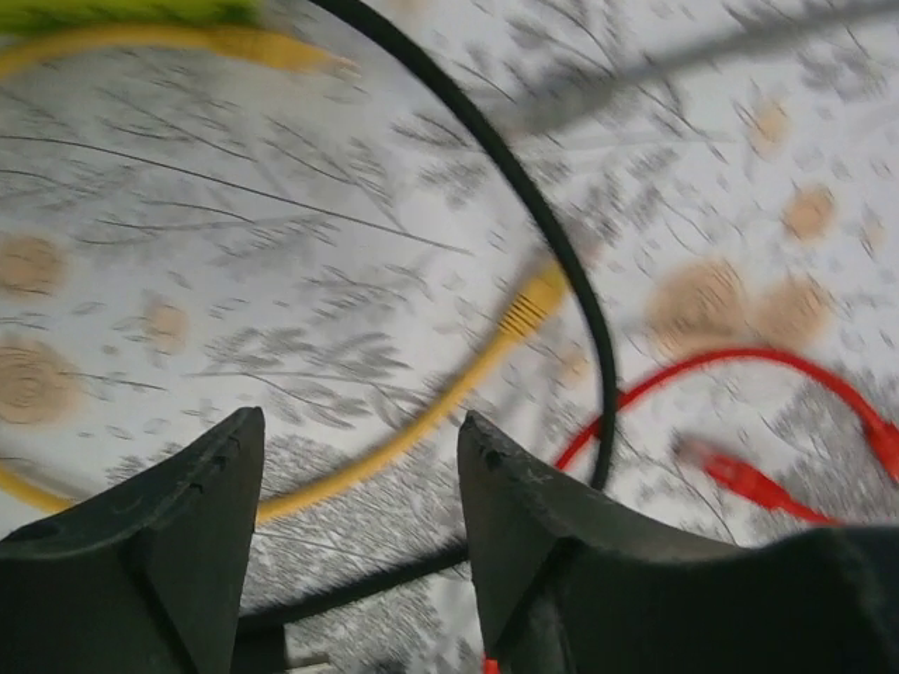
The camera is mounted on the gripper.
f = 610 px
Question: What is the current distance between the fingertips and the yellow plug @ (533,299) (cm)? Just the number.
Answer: 10

